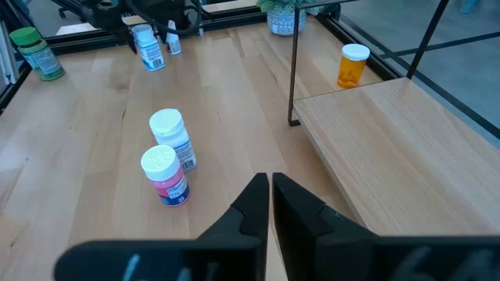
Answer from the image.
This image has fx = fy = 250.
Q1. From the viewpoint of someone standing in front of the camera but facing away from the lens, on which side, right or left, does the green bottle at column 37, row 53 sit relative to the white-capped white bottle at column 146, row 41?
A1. Left.

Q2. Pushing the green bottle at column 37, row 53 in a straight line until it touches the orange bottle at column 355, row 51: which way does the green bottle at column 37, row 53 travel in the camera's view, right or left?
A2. Right.

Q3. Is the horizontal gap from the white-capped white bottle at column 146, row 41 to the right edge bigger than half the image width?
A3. Yes.

